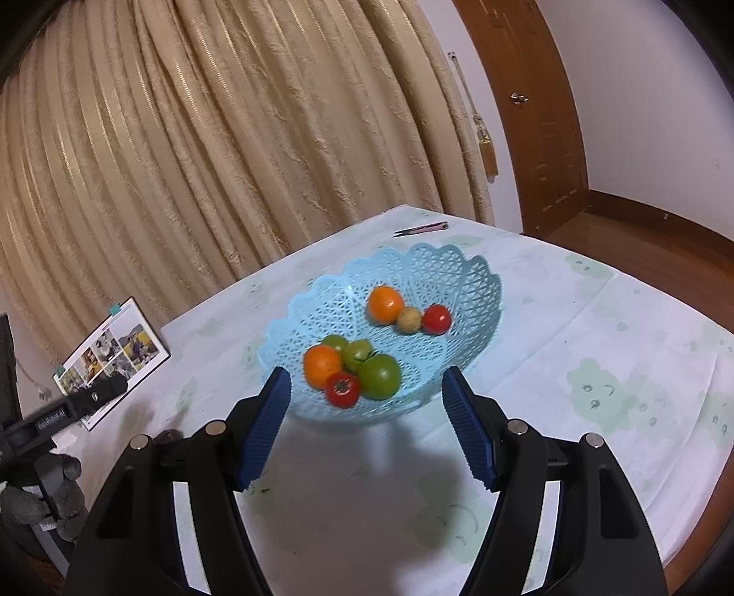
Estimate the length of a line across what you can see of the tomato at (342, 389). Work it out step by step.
True size: about 2.6 cm
Endpoints: (326, 384), (359, 395)
Size in the image = sqrt((359 - 326)^2 + (395 - 384)^2) = 35 px
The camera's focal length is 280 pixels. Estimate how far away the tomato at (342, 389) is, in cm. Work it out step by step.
Depth = focal length * true size / size in the image = 280 * 2.6 / 35 = 20.8 cm
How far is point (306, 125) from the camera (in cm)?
74.0
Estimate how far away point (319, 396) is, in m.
0.214
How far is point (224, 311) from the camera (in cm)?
50.2
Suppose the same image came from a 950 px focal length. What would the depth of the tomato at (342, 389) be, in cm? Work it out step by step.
Depth = focal length * true size / size in the image = 950 * 2.6 / 35 = 70.6 cm
